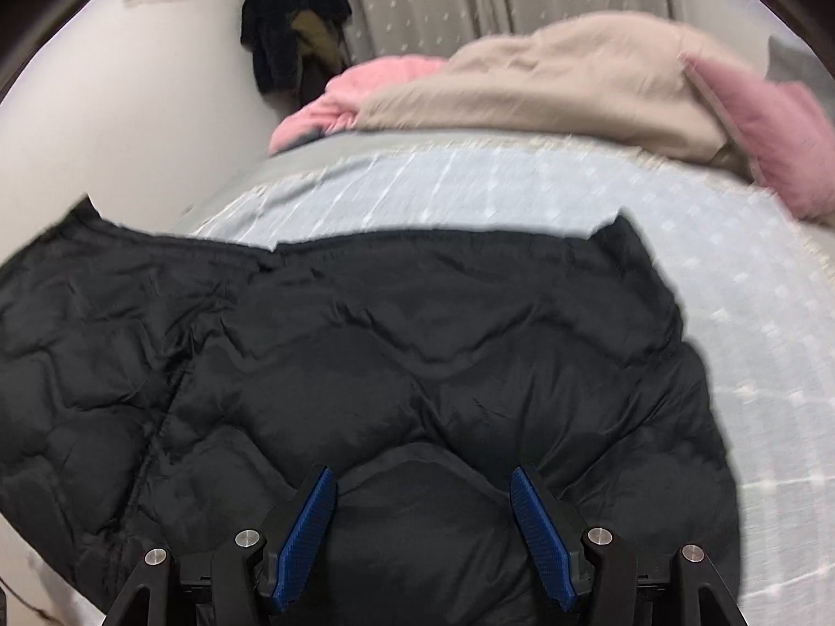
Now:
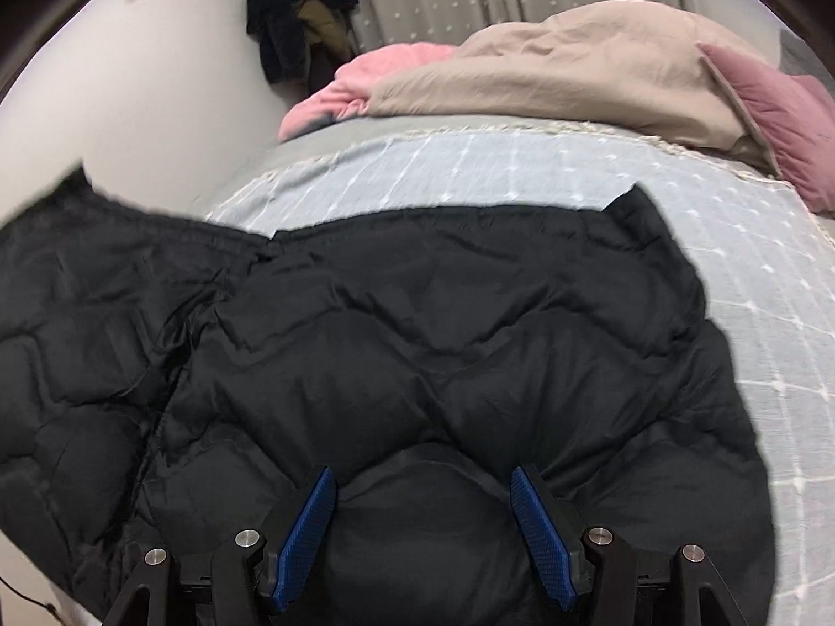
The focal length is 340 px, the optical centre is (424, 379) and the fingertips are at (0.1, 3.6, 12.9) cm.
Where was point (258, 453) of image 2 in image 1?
[256, 453]
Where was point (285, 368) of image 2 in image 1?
[287, 375]
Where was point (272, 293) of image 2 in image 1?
[275, 306]
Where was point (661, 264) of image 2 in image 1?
[641, 288]
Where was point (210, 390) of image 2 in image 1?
[215, 395]
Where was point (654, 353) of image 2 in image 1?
[632, 363]
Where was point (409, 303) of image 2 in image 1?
[403, 317]
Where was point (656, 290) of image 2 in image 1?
[636, 310]
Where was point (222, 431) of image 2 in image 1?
[224, 432]
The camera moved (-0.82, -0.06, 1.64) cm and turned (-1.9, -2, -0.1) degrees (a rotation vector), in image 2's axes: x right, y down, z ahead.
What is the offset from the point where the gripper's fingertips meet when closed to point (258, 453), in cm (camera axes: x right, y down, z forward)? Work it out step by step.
Match in image 1: (256, 453)
Lens distortion: too large to triangulate
Depth ~ 14.4 cm
Right of the camera ~ -7.8 cm
Down from the camera ~ 3.5 cm
Offset = (right, down, depth) - fingertips = (-7.8, 3.5, 14.4) - (0.1, 3.6, 12.9) = (-7.9, -0.1, 1.5) cm
Is that point where the fingertips would close? no
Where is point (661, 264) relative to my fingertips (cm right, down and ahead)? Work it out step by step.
Match in image 1: (641, 288)
Lens distortion: too large to triangulate
Depth ~ 16.6 cm
Right of the camera ~ 14.9 cm
Down from the camera ~ -7.2 cm
Offset = (right, down, depth) - fingertips = (14.9, -7.2, 16.6) - (0.1, 3.6, 12.9) = (14.8, -10.8, 3.7) cm
Is that point where the fingertips would close? no
